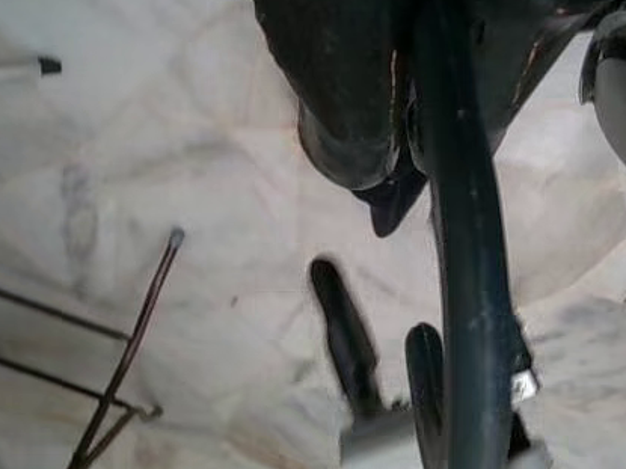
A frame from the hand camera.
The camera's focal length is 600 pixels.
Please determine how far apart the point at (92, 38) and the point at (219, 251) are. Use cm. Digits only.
42.2
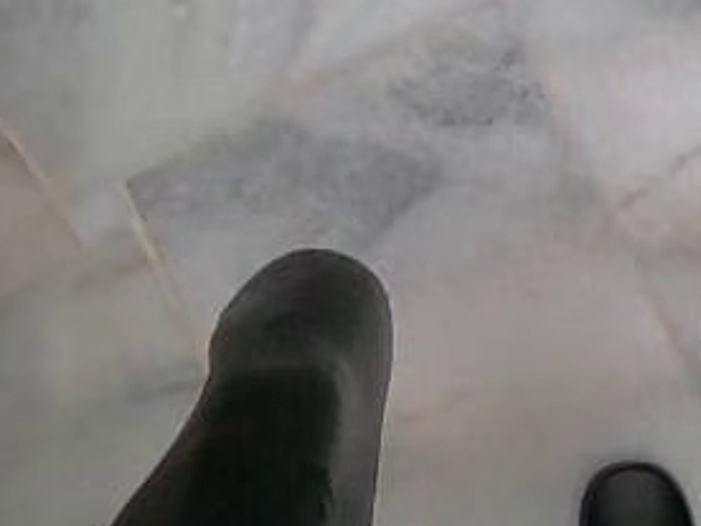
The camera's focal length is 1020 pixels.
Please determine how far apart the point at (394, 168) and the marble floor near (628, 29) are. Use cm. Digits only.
16.6
